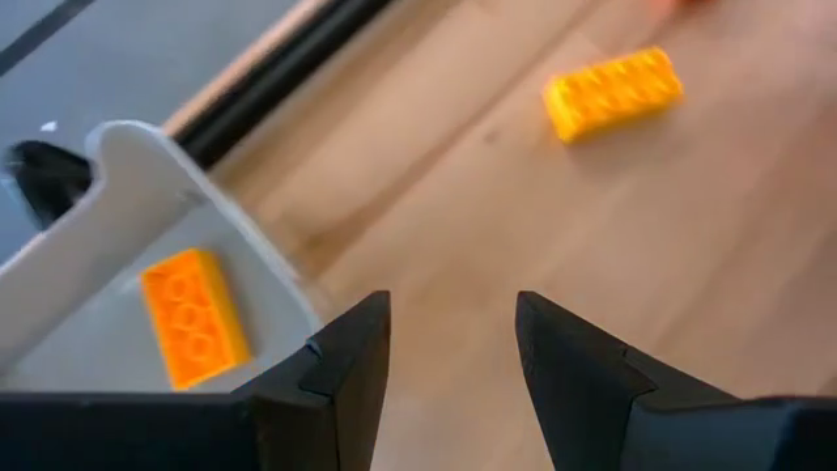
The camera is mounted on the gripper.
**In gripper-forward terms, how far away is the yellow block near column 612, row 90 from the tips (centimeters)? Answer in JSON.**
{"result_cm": 14.6}

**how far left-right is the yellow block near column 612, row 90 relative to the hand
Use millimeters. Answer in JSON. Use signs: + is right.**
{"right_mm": 93}

